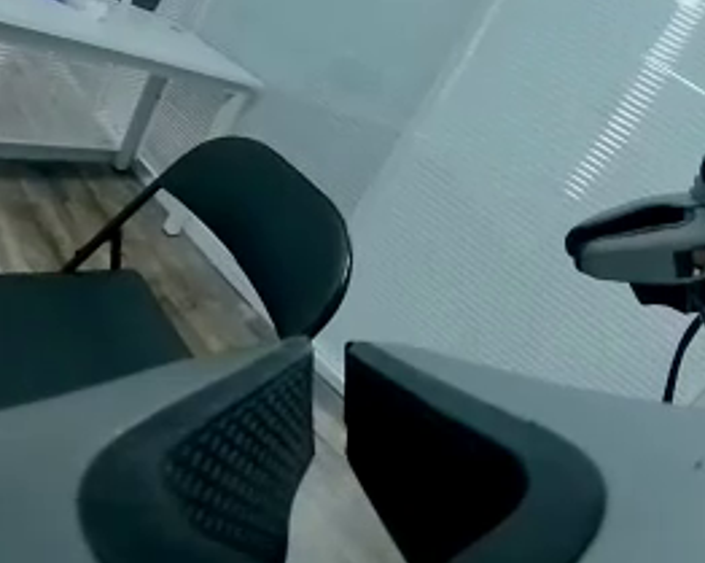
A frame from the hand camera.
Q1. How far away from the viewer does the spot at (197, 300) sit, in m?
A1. 1.449 m from the camera.

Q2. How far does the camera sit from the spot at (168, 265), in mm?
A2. Its depth is about 1485 mm.

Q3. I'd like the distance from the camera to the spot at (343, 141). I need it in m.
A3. 1.292 m.

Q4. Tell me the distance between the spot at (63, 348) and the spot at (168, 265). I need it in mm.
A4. I get 945 mm.

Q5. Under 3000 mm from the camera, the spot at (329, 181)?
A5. yes

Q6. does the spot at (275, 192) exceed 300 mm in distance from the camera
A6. yes

